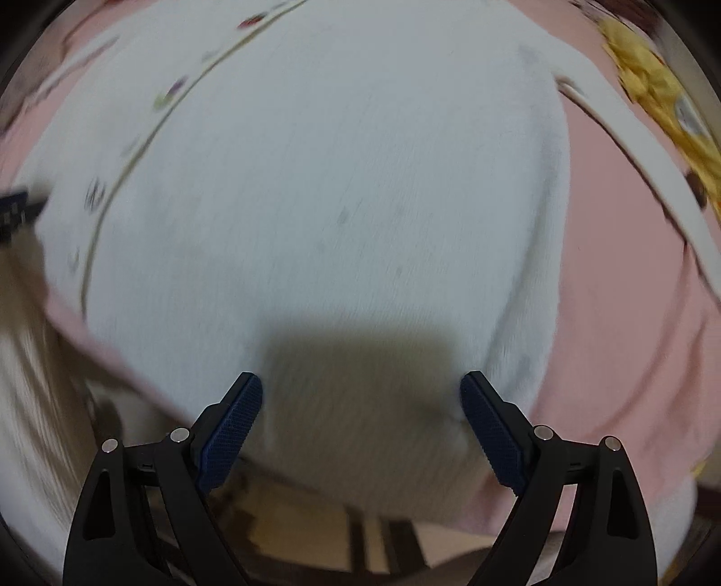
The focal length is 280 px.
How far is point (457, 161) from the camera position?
0.385ft

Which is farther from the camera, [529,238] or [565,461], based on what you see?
[529,238]

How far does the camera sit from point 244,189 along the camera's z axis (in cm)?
11.1

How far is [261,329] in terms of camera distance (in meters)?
0.11

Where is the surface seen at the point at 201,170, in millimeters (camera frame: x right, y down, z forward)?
(-79, -66, 111)

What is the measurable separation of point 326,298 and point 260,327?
0.03 meters

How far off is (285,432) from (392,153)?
5.34 inches

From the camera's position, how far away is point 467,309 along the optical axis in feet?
0.38

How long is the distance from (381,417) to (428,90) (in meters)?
0.18

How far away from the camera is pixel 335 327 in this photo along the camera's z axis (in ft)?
0.37

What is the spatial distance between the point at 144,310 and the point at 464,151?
0.18 meters

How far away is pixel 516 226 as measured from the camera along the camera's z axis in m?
0.12

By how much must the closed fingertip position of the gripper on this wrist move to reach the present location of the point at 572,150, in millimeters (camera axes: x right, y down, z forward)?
(154, -147, 3)

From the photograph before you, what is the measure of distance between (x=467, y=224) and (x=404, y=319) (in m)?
0.05

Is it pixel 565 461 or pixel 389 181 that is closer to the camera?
pixel 565 461

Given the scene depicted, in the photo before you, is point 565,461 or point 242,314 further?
point 242,314

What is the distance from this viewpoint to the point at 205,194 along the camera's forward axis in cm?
11.0

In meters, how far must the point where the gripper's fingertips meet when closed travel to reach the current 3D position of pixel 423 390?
0.03

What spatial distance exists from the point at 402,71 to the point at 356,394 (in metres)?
0.18

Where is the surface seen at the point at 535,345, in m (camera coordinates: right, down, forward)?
(0.086, 0.021, 0.115)

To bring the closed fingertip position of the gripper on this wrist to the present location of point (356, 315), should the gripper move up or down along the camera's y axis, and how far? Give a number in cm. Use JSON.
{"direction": "up", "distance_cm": 3.1}

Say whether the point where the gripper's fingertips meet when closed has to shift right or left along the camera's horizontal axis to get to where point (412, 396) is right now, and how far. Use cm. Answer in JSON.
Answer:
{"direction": "right", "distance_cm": 2.2}

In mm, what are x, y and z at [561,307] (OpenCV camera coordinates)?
(109, 3, 121)

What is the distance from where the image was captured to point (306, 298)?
4.41 inches

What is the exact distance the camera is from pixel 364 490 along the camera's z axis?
0.11 meters
